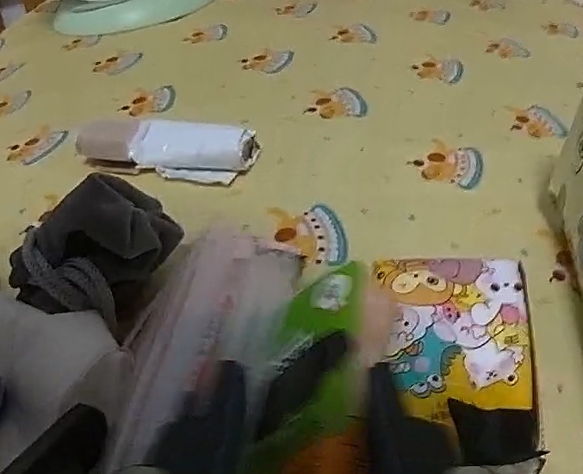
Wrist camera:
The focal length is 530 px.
<question>Tell which is farther away: the point at column 266, row 15 or the point at column 580, row 83.
A. the point at column 580, row 83
B. the point at column 266, row 15</question>
<answer>B. the point at column 266, row 15</answer>
<question>Checking: how far is the point at column 242, row 428 from my camera right now?
A. 231 mm
B. 148 mm
C. 94 mm
D. 361 mm</question>
<answer>C. 94 mm</answer>
<question>At what distance from the camera does the point at column 6, row 317 appear?
A. 267 mm
B. 150 mm</question>
<answer>B. 150 mm</answer>
<question>How far are the point at column 146, row 148 and the point at column 438, row 124 from each other?
A. 155 mm
B. 403 mm
C. 96 mm
D. 250 mm</question>
<answer>A. 155 mm</answer>
